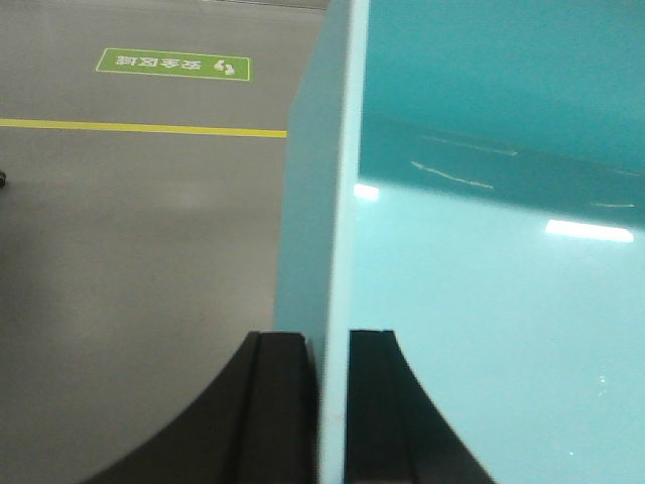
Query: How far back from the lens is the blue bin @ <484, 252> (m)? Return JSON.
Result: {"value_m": 0.24}
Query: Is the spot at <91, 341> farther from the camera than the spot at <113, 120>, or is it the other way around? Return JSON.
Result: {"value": "spot at <113, 120>"}
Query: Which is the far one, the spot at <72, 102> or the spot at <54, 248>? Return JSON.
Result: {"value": "spot at <72, 102>"}
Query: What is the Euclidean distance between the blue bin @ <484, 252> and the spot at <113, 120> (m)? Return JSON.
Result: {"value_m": 2.11}
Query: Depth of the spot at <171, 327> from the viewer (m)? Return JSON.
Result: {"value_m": 1.42}
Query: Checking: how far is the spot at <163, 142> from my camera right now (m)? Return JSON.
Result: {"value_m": 1.90}
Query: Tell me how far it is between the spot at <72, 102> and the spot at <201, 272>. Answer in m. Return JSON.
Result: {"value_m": 1.03}
